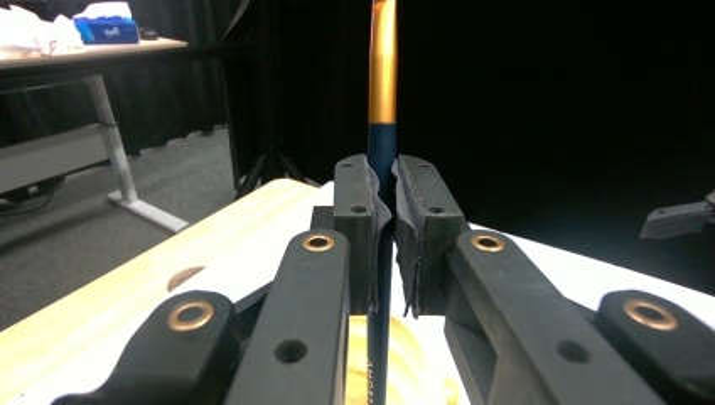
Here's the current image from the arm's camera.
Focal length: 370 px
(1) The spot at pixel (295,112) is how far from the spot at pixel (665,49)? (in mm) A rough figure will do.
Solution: 939
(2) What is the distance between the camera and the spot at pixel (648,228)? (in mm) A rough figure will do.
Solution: 274
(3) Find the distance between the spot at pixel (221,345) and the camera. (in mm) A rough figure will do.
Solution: 56
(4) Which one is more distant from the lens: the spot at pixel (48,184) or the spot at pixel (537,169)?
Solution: spot at pixel (48,184)
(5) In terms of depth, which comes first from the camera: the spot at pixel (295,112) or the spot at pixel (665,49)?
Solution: spot at pixel (665,49)
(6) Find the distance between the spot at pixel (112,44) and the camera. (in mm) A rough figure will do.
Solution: 1115
